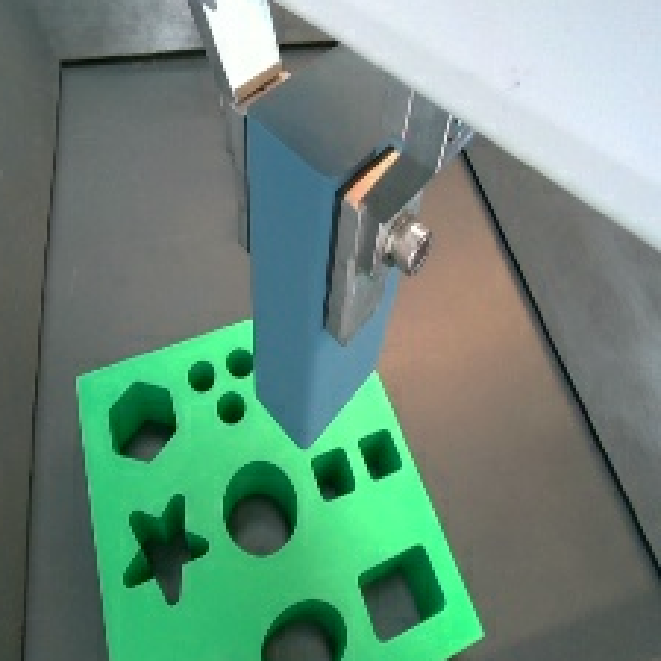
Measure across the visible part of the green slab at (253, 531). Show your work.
Actual size ~ 23.2 cm
Edges: (99, 550), (431, 510)
Size in pixels = sqrt((431 - 99)**2 + (550 - 510)**2) = 334 px
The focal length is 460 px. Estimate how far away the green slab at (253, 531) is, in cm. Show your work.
Depth = focal length * actual size / size in pixels = 460 * 23.2 / 334 = 32.0 cm
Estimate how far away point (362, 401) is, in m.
0.366
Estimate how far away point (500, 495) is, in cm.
39.4
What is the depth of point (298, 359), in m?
0.161
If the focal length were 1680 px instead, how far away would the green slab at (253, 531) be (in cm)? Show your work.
Depth = focal length * actual size / size in pixels = 1680 * 23.2 / 334 = 116.7 cm
